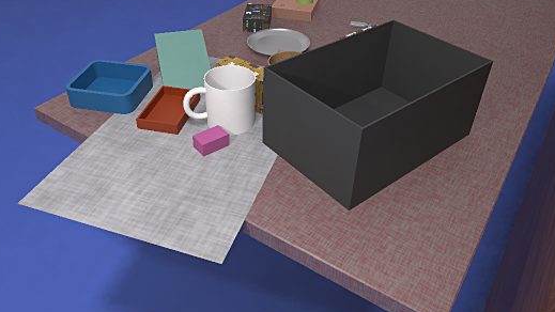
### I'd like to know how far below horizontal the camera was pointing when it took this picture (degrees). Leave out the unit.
39

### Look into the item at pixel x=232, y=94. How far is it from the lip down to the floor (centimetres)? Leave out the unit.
8.4

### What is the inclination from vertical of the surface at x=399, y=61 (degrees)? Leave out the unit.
0

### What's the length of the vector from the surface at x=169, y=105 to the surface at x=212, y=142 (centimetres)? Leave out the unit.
16.1

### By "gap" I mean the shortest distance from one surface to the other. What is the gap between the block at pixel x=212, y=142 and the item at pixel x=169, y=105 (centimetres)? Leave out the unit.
4.4

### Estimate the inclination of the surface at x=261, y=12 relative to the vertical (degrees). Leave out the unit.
90

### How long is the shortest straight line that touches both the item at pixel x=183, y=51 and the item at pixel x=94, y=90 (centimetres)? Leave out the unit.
1.8

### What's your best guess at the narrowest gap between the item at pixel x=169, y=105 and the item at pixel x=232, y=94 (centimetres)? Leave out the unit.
1.4

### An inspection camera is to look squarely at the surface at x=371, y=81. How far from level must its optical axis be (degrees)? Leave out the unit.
0

